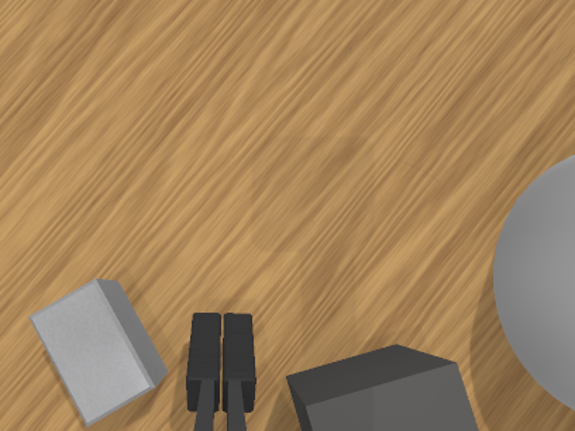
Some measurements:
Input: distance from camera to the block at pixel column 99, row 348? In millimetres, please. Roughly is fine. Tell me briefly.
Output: Depth: 106 mm.
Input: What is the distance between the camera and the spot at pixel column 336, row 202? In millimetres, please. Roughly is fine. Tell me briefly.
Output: It's 149 mm away.
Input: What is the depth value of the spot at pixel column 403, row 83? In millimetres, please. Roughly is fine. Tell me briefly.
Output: Somewhere near 160 mm.
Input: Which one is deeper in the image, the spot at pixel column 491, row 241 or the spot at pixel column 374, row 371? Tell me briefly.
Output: Probably the spot at pixel column 491, row 241.
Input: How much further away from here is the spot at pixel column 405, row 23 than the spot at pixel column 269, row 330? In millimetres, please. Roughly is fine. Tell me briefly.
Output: I'd say 26 mm.
